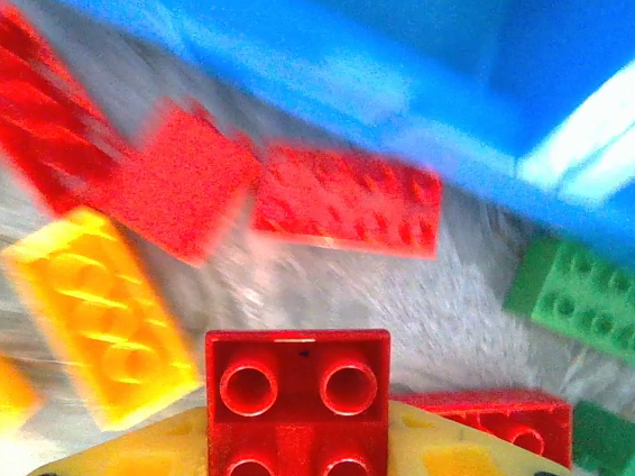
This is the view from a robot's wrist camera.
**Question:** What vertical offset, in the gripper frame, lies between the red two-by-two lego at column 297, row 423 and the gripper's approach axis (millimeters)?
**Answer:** 19mm up

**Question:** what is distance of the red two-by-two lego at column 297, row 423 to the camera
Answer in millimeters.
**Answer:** ~69mm

